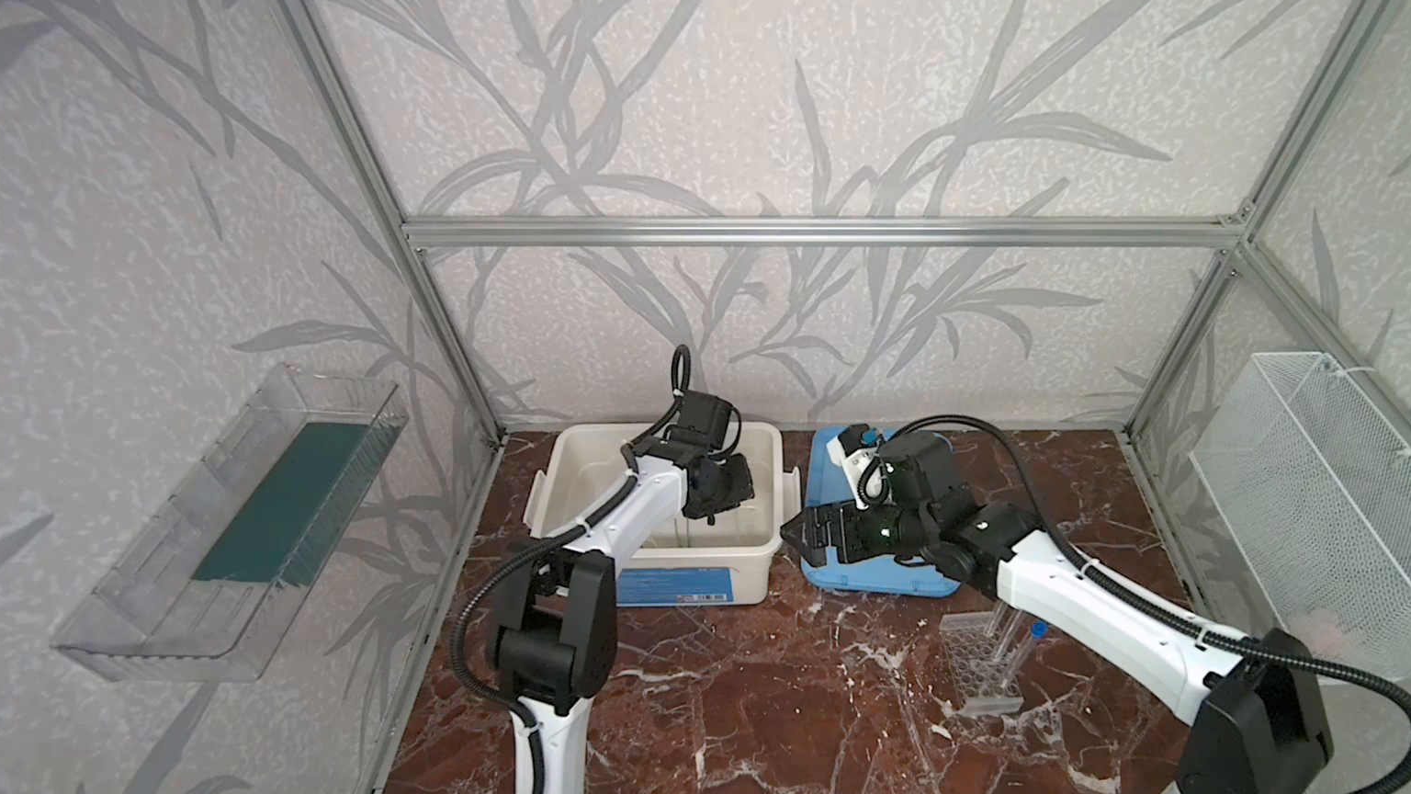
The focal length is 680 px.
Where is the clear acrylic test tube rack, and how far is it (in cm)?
(970, 641), 94.0 cm
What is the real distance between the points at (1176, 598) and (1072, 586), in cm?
60.8
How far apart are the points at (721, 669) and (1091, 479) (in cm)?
71.2
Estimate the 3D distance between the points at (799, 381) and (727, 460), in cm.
34.7
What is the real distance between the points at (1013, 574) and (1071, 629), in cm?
6.1
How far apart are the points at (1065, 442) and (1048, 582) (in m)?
0.759
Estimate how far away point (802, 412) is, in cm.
125.9
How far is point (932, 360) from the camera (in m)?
1.179
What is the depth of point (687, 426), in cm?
80.4
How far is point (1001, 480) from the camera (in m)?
1.173
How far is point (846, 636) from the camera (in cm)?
97.5
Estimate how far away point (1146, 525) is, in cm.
111.2
